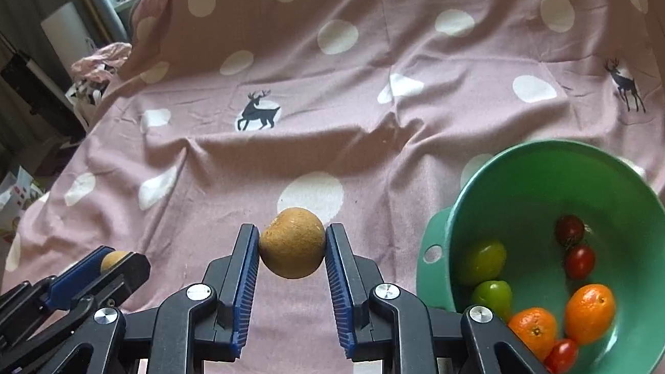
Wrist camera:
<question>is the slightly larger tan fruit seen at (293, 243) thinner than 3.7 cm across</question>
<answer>Yes.</answer>
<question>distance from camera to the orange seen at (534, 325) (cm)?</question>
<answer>14 cm from the camera.</answer>
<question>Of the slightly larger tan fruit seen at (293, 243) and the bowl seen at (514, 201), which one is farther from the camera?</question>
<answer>The farther one is the bowl.</answer>
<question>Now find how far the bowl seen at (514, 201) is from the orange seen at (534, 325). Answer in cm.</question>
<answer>The distance is about 11 cm.</answer>
